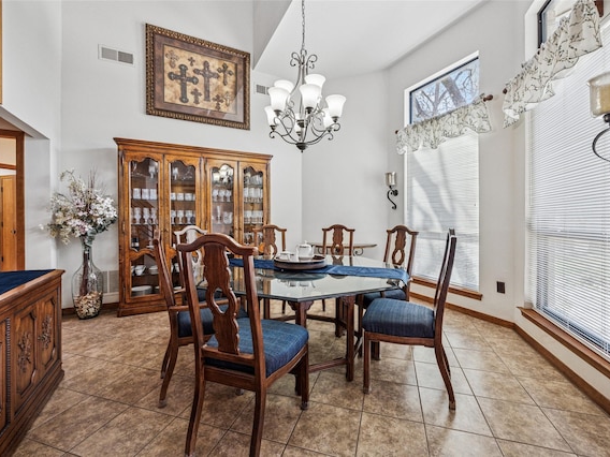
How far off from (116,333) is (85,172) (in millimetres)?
1917

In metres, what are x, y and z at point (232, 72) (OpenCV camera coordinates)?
(-1.03, -2.24, 4.27)

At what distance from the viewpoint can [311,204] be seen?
4.71 metres

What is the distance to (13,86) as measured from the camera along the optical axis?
2400 millimetres

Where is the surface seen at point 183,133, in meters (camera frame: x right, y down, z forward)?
(-1.61, -1.26, 3.97)

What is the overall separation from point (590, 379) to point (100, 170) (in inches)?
190

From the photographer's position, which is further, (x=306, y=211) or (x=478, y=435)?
(x=306, y=211)

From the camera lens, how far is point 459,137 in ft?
11.2

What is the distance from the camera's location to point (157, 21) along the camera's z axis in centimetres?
380

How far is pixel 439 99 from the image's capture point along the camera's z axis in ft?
12.4

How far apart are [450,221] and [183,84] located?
3.87m

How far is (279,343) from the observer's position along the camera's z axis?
1489mm

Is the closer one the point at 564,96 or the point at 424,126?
the point at 564,96

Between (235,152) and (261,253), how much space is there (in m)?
1.37

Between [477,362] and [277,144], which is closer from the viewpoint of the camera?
[477,362]

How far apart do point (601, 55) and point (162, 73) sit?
14.1 feet

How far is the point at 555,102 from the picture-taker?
7.42 ft

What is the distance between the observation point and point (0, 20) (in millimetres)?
1897

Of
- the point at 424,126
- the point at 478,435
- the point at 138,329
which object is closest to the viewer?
the point at 478,435

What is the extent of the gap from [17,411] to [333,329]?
221 centimetres

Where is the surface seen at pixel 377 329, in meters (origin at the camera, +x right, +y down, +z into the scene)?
(0.45, 0.63, 1.81)

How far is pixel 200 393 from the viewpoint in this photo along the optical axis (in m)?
1.44

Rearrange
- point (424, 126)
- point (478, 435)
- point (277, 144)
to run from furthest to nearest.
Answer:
point (277, 144), point (424, 126), point (478, 435)
